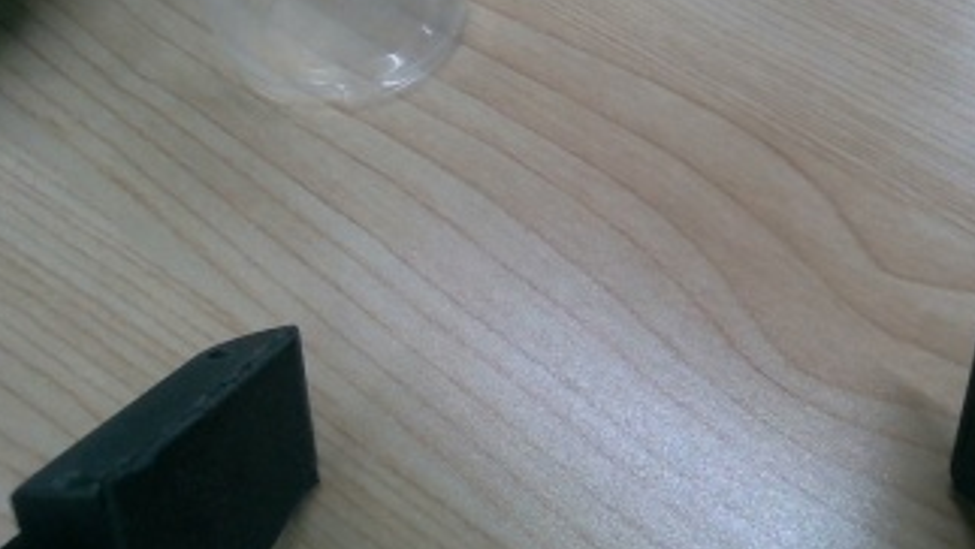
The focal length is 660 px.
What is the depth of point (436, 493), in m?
0.097
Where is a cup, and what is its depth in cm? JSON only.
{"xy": [336, 22], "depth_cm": 13.7}
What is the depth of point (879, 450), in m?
0.099
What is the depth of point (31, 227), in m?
0.116
